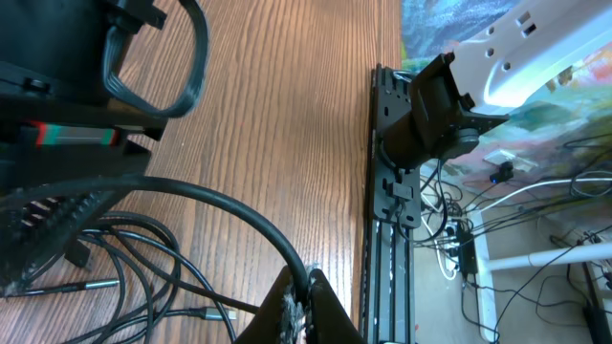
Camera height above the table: 32.1 cm
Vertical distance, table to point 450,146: 13.6 cm
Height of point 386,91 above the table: 2.8 cm
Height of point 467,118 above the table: 16.7 cm
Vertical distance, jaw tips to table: 22.8 cm
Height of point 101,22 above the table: 22.5 cm
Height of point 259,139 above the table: 0.0 cm
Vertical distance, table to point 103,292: 0.0 cm
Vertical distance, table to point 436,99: 14.9 cm
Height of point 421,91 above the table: 13.7 cm
